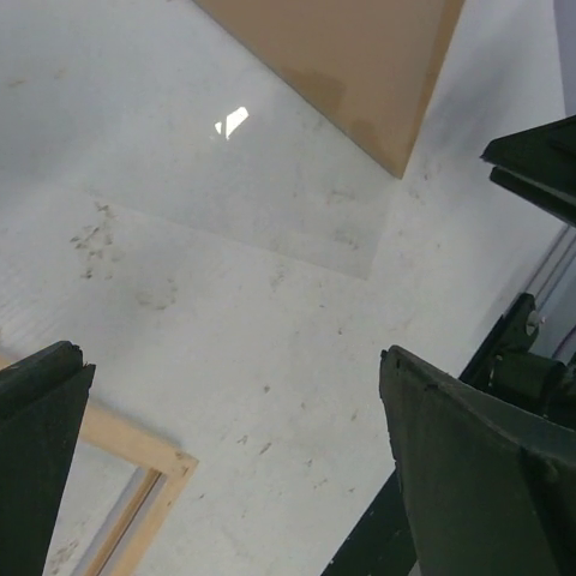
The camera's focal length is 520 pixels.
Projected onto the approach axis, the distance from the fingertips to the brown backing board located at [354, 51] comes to 26.3 centimeters.
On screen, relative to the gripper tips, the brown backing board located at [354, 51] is higher.
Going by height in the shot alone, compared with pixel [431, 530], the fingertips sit higher.
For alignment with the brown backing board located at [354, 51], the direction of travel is right.
